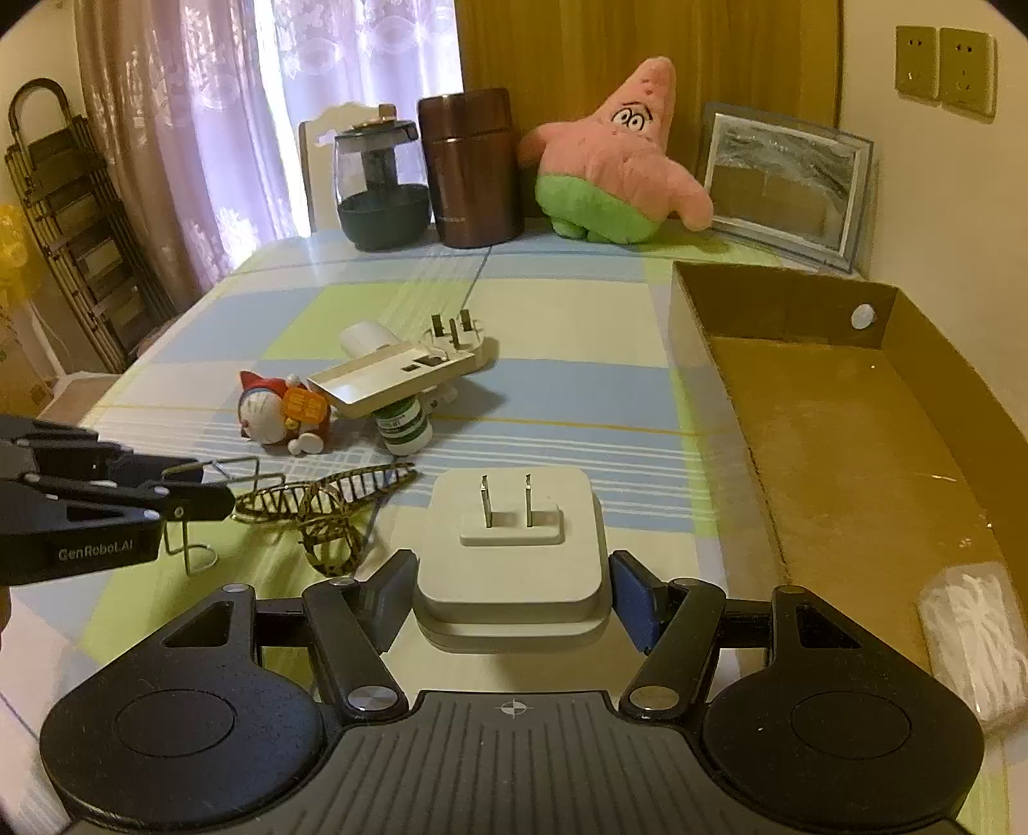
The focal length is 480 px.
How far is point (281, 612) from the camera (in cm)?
8.2
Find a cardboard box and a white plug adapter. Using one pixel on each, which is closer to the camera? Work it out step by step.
Cardboard box: at (865, 465), depth ≈ 24.7 cm
White plug adapter: at (512, 555), depth ≈ 12.7 cm
Comparison: 12.7 < 24.7
Answer: white plug adapter
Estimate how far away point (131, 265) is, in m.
1.607
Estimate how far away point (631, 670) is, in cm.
18.5
